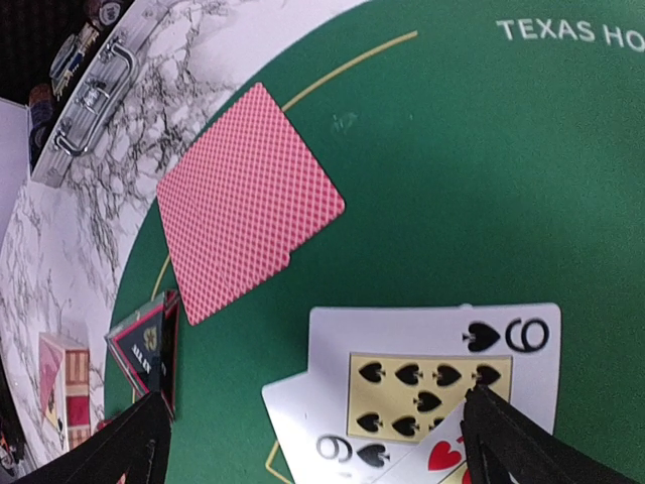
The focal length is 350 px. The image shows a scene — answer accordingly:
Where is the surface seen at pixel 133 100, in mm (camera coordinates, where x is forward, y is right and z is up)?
(236, -143, 110)

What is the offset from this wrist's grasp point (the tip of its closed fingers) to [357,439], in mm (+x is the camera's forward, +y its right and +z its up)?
(17, 14, -20)

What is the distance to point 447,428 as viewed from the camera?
0.320 feet

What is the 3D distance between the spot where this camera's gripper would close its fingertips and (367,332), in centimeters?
3.5

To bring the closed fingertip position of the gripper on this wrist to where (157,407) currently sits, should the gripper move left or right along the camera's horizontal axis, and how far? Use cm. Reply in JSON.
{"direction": "left", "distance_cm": 4.7}

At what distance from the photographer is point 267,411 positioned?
0.130m

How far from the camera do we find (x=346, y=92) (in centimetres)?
14.1

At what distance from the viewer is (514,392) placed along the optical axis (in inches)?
3.56

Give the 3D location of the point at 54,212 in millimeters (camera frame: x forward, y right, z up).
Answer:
(278, -257, 27)

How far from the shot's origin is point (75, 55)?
0.302m

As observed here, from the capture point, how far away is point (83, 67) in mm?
240

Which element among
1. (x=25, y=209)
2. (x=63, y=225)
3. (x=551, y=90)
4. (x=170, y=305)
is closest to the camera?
(x=551, y=90)

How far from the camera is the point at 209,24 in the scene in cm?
21.0

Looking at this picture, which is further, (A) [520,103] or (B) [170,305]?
(B) [170,305]

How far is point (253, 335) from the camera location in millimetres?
139

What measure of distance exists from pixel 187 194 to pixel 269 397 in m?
0.109

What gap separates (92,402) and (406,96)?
271 millimetres

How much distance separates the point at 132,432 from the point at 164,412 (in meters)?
0.021

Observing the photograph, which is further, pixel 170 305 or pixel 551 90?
pixel 170 305

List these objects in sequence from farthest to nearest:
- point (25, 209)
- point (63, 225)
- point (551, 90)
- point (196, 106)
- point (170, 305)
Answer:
point (25, 209)
point (63, 225)
point (196, 106)
point (170, 305)
point (551, 90)

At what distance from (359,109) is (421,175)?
1.60 inches

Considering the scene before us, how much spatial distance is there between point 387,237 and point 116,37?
284 millimetres

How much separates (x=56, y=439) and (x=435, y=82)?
0.331 meters

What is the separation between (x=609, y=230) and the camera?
8.5cm

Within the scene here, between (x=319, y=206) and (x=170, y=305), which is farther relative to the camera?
(x=170, y=305)

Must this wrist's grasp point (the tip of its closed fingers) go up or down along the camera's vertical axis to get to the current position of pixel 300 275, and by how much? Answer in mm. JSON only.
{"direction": "up", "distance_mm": 38}

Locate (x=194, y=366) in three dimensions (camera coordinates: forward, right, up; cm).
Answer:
(15.2, -5.7, -6.1)
